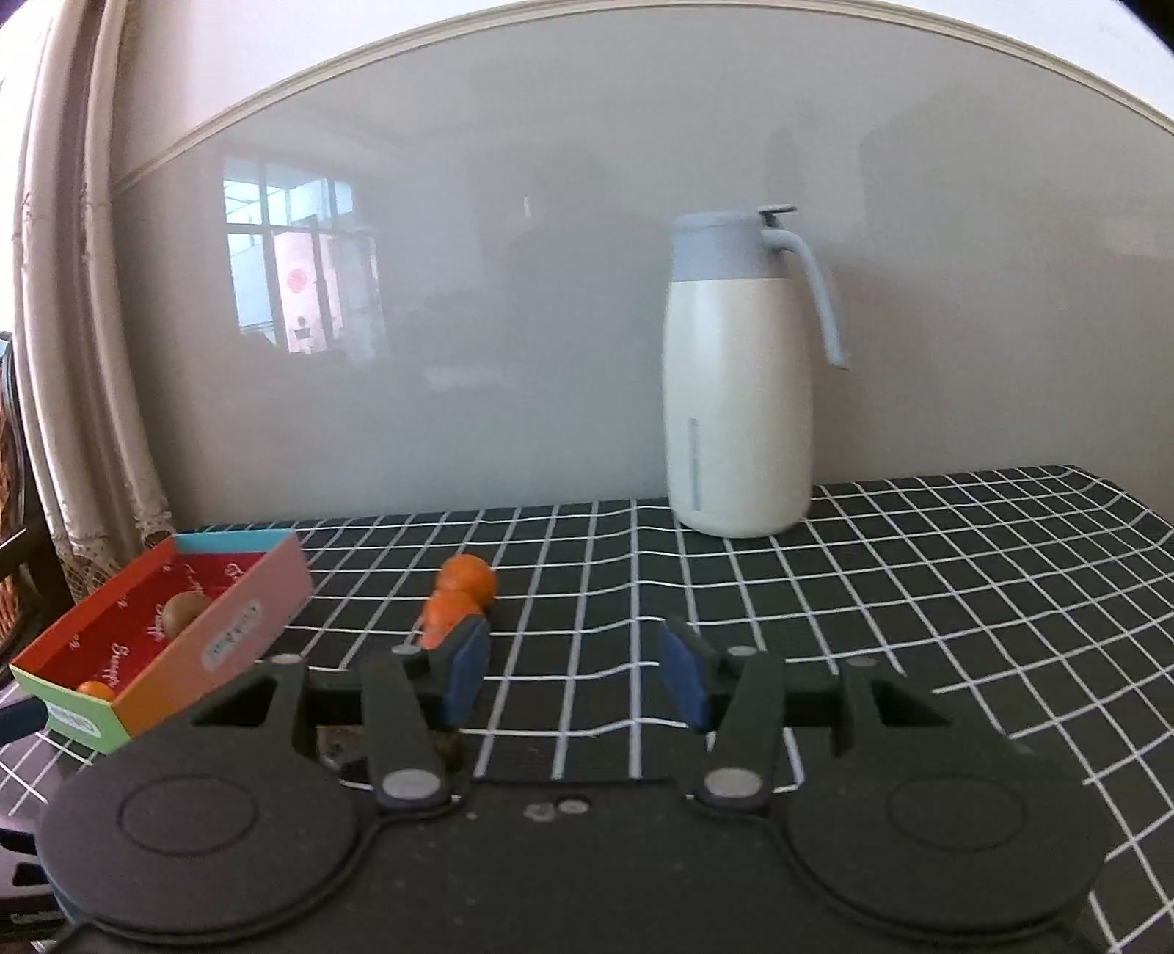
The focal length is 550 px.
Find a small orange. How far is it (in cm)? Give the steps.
Pixel: (467, 574)
Endpoints: (441, 567), (496, 589)
Apparent span = sqrt((496 - 441)^2 + (589 - 567)^2) = 59 px
Physical span: about 4.2 cm
Distance from the camera = focal length * physical span / apparent span = 550 * 4.2 / 59 = 39.2 cm
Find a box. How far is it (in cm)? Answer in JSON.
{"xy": [254, 574], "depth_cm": 35.4}
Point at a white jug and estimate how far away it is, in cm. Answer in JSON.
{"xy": [735, 343], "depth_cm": 39.5}
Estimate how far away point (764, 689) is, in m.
0.079
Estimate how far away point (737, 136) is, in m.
0.442
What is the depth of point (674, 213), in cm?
47.9
